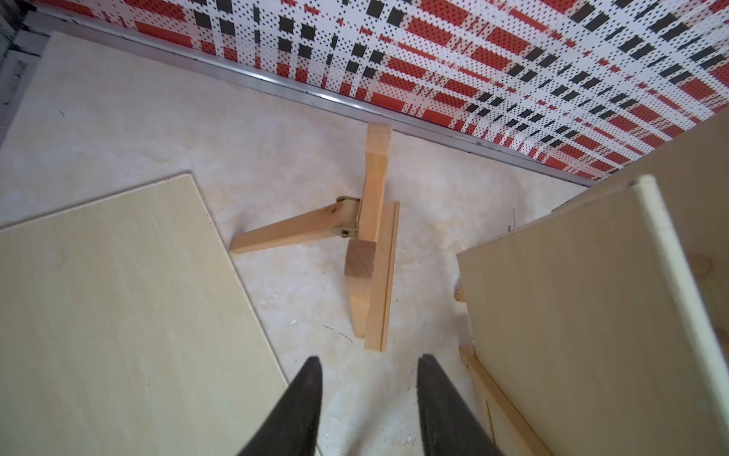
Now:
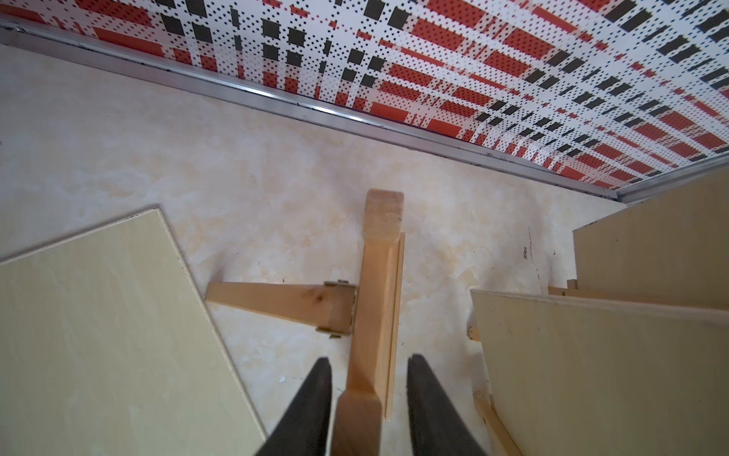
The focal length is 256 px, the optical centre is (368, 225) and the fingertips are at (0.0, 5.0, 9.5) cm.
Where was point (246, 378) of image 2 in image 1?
[263, 318]
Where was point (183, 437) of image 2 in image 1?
[213, 359]
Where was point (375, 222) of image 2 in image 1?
[372, 139]
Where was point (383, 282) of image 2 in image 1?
[379, 196]
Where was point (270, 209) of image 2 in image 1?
[284, 180]
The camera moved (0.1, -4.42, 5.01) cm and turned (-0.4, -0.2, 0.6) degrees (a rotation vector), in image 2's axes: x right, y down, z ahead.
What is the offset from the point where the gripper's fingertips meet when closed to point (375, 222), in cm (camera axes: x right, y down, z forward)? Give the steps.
In image 1: (372, 139)
Lens distortion: small, but non-square pixels can throw off triangulation
Depth by eye ≈ 9.5 cm
Right of the camera = (x − centre x) × depth / focal length = (375 − 368) × 9.5 / 256 = 0.3 cm
Down from the camera = (y − centre y) × depth / focal length = (222 − 225) × 9.5 / 256 = -0.1 cm
Offset = (right, down, depth) − fingertips = (0.3, -0.1, 9.5) − (0.0, 5.0, 9.5) = (0.3, -5.1, 0.0) cm
Between the fingers? no
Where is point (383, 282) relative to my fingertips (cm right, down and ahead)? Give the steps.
In image 1: (379, 196)
Lens distortion: small, but non-square pixels can throw off triangulation
Depth by eye ≈ 9.3 cm
Right of the camera ≈ 0.6 cm
Down from the camera ≈ 1.9 cm
Offset = (right, down, depth) − fingertips = (0.6, 1.9, 9.3) − (0.0, 5.0, 9.5) = (0.6, -3.1, -0.2) cm
Between the fingers? no
